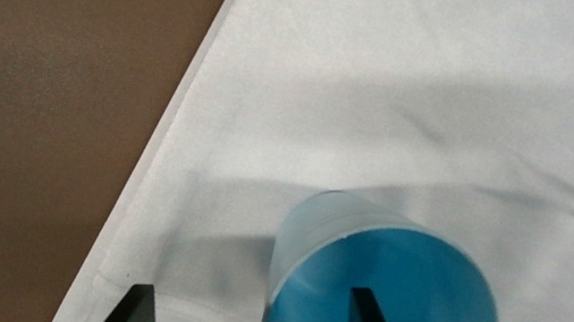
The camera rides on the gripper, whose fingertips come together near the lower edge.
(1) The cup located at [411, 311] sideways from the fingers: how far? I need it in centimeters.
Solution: Right by 6.4 cm.
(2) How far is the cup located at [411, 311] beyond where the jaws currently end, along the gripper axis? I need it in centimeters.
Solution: Roughly 1.3 cm.
